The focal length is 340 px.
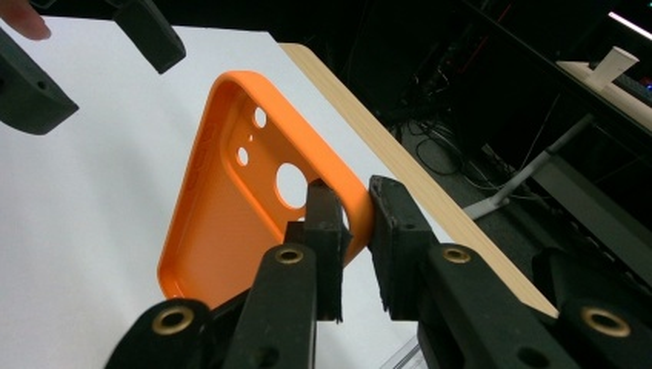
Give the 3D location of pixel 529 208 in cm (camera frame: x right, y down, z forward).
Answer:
(110.6, 13.3, 179.7)

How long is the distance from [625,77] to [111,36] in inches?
57.84

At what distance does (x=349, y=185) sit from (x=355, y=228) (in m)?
0.011

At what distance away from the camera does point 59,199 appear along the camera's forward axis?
0.278 meters

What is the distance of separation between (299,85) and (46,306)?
422mm

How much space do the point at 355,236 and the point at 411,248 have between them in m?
0.018

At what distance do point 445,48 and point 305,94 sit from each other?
1.526m

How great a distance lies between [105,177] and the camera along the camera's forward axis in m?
0.307

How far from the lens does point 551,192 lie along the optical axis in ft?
4.863

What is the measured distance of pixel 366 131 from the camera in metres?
0.557

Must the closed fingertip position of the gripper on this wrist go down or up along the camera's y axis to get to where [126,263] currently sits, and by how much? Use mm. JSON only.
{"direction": "down", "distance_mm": 57}

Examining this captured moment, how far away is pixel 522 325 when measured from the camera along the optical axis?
4.9 centimetres

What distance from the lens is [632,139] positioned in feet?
2.607

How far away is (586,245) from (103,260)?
2.153 m

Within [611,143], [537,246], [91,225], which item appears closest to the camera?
[91,225]

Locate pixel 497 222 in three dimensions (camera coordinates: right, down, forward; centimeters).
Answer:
(83.6, 18.6, 161.6)

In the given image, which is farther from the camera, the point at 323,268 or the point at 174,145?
the point at 174,145

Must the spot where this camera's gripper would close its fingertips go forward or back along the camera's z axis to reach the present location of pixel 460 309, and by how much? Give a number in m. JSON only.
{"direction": "back", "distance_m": 0.059}

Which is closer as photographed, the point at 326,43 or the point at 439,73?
the point at 326,43

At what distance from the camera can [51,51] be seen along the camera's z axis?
15.25 inches

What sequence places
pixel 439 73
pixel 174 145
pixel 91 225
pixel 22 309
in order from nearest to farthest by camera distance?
pixel 22 309
pixel 91 225
pixel 174 145
pixel 439 73

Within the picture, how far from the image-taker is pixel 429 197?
501 millimetres

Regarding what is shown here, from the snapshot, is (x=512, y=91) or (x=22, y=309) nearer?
(x=22, y=309)

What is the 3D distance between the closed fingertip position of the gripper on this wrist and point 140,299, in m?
0.219

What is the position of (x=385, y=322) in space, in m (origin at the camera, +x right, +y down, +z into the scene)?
(0.056, 0.130, 0.314)

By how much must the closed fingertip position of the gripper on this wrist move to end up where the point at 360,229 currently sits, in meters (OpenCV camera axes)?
(0.000, 0.005, -0.027)

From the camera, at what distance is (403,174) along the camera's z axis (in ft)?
1.688
